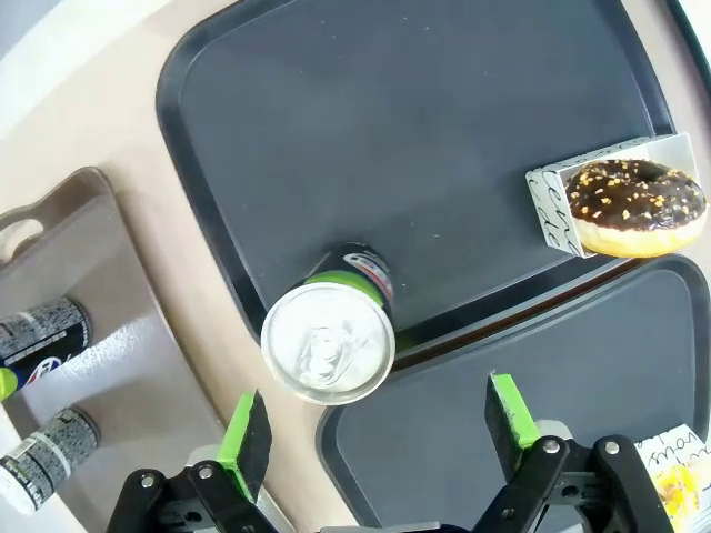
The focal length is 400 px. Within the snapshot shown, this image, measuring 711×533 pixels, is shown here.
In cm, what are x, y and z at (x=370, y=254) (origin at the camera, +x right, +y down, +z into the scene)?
(0.4, -1.9, 23.1)

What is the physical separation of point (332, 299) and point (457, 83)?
0.174 meters

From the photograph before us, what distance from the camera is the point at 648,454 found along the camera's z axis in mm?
273

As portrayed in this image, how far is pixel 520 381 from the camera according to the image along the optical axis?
0.281 meters

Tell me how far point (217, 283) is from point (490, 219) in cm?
19.4

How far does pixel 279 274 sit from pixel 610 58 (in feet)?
0.946

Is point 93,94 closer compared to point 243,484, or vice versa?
point 243,484

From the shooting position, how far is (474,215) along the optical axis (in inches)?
9.96

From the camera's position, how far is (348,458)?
0.989 feet

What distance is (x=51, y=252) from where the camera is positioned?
0.271 m

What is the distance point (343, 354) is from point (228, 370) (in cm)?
16.9

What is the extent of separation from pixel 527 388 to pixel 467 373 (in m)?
0.051

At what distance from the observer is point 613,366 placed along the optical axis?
0.276m

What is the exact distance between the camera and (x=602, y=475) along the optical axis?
0.264 ft

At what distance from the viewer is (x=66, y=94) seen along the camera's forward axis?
24.1 cm

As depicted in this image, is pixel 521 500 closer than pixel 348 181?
Yes

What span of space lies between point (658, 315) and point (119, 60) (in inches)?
18.58

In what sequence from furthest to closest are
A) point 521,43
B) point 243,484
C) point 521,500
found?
1. point 521,43
2. point 243,484
3. point 521,500

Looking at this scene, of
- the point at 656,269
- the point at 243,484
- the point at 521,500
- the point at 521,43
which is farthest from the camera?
the point at 656,269

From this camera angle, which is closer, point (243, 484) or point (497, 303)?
point (243, 484)

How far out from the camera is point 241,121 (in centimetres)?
24.4

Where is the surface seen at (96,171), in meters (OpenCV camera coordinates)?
(-0.196, -0.084, 0.240)

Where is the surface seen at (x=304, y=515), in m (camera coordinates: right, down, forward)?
(-0.053, 0.208, 0.323)
